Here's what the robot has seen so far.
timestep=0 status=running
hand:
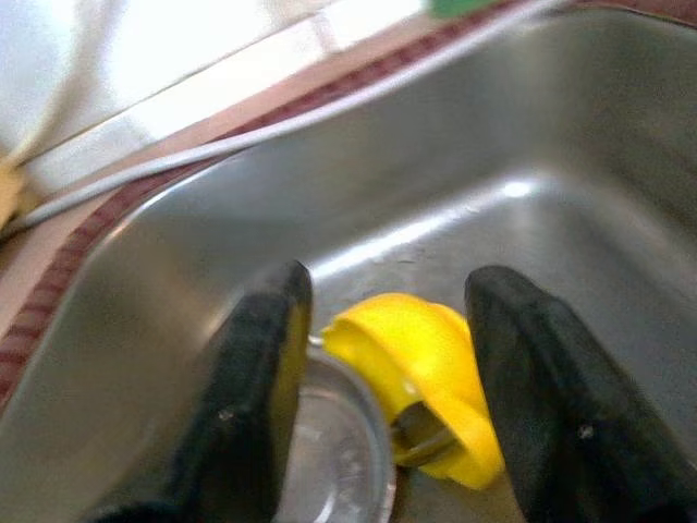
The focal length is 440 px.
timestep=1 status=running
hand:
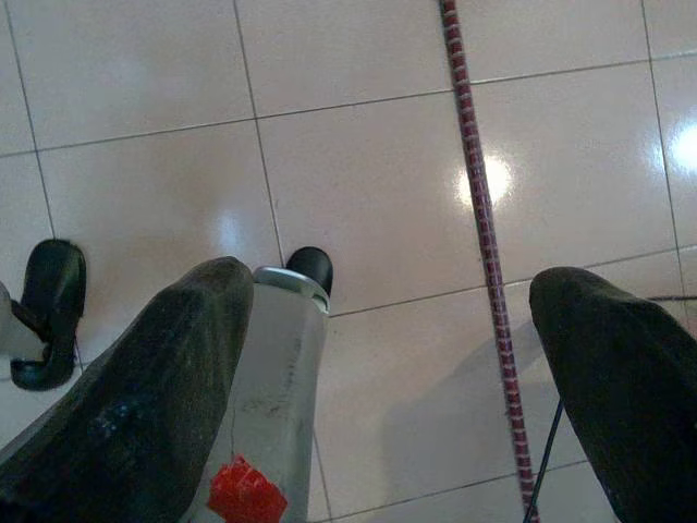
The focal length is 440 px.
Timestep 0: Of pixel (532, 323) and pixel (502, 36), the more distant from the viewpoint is pixel (502, 36).
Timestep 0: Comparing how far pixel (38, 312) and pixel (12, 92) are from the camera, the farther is pixel (12, 92).
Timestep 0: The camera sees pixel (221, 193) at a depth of 34 centimetres.
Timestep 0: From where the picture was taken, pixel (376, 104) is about 31 centimetres away.
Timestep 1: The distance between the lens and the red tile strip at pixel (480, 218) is 63 centimetres.
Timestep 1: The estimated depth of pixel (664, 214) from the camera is 68 centimetres.
